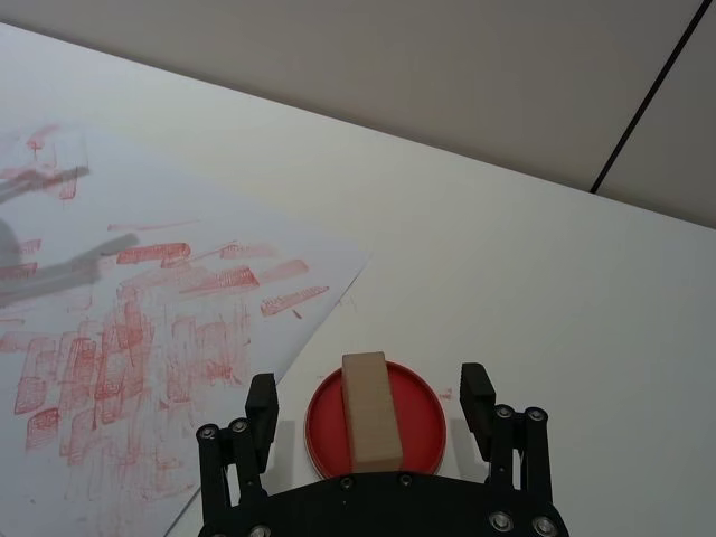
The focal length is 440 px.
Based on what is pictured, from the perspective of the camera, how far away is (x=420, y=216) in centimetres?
31.6

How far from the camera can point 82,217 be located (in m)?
0.282

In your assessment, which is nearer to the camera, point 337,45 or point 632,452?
point 632,452

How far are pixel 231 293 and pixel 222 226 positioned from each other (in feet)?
0.188

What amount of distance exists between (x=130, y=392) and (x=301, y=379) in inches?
3.22

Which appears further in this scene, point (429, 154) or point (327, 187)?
point (429, 154)

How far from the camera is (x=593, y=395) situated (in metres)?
0.233

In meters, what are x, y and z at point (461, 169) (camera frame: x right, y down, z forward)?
(0.084, -0.079, 0.351)

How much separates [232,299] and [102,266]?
0.080m

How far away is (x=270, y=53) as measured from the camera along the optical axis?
372 millimetres

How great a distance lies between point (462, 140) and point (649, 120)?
0.427 ft

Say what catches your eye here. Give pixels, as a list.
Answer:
- stamp [371, 413]

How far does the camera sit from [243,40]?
0.373 meters

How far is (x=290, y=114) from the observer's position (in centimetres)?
38.4

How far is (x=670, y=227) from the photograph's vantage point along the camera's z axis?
0.324 m

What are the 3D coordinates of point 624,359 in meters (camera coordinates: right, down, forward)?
(0.154, 0.052, 0.250)

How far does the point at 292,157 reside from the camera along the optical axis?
1.139ft

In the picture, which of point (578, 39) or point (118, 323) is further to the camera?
point (578, 39)
